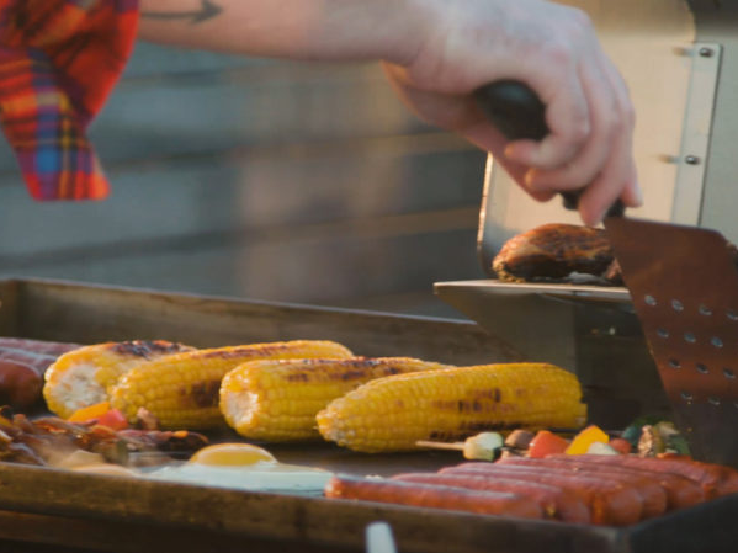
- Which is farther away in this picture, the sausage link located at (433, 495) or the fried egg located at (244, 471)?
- The fried egg
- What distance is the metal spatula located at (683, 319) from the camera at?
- Around 144.5 cm
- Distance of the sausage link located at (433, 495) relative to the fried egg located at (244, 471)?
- Around 27.7 cm
